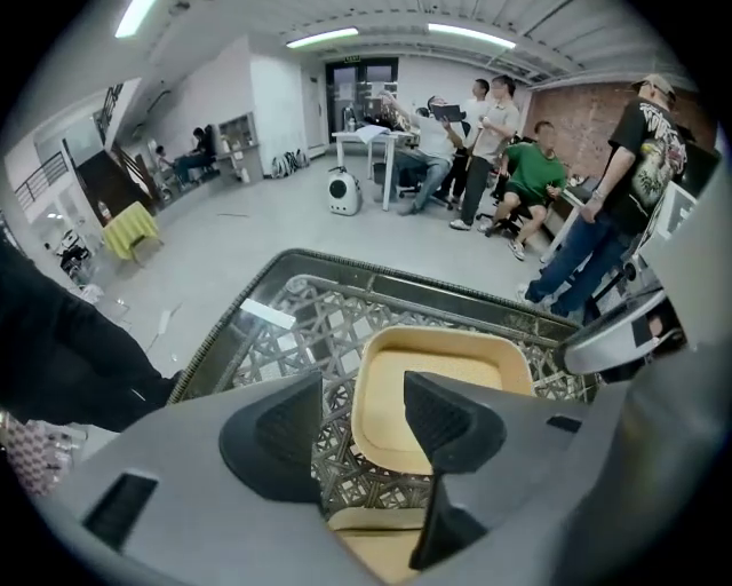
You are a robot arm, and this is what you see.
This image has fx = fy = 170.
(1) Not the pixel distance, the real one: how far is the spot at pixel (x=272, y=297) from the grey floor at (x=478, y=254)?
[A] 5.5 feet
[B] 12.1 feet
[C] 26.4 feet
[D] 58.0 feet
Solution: [A] 5.5 feet
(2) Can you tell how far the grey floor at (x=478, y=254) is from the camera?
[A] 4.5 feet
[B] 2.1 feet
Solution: [A] 4.5 feet
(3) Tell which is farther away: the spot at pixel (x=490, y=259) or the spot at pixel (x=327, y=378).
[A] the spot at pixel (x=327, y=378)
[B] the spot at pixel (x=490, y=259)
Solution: [B] the spot at pixel (x=490, y=259)
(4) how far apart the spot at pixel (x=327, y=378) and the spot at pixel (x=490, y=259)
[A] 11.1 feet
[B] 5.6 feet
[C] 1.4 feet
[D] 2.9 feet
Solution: [B] 5.6 feet
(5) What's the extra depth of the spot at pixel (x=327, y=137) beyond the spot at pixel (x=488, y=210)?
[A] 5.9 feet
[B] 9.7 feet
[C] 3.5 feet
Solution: [A] 5.9 feet
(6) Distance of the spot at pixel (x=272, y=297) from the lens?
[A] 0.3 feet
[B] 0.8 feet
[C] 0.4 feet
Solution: [B] 0.8 feet
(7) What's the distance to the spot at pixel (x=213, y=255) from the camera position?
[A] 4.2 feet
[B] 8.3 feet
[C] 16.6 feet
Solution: [A] 4.2 feet
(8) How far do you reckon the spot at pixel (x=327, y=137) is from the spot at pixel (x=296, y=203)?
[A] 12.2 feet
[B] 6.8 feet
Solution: [A] 12.2 feet
